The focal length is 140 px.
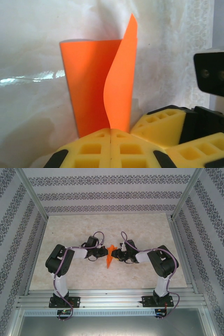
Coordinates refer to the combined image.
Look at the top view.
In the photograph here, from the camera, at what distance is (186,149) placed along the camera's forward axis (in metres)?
0.088

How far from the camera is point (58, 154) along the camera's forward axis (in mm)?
60

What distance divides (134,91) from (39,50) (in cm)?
9.8

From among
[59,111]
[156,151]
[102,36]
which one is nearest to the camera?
[156,151]

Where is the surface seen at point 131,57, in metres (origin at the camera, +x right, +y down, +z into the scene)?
(0.019, -0.023, 0.117)

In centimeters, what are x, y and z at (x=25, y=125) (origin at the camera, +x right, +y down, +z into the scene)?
(-4.5, 2.1, 7.2)

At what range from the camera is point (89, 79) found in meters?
0.099

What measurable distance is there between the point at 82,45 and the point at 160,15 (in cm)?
13.2

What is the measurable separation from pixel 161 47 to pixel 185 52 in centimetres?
10.3

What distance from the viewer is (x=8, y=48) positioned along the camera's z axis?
0.211 feet

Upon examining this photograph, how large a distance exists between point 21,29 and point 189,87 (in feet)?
1.050

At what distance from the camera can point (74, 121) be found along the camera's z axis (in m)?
0.094

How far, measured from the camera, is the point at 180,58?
0.242 metres

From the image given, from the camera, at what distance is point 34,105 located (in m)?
0.074

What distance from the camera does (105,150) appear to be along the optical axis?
0.209 ft

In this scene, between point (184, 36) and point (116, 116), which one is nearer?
point (116, 116)

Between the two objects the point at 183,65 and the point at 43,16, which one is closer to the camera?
the point at 43,16

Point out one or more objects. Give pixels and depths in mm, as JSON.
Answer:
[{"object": "orange paper", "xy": [91, 91], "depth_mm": 101}]
